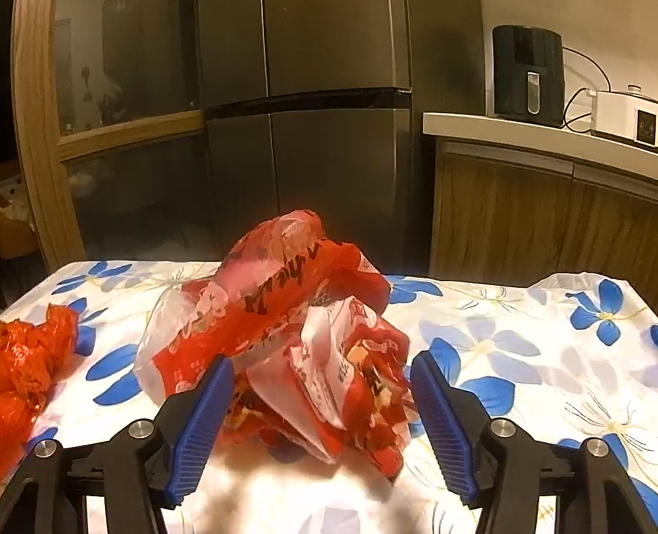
Query: At which pixel can you see a grey fridge, and how far away, in cm?
Result: (x=322, y=75), 70.0 centimeters
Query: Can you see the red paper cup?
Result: no
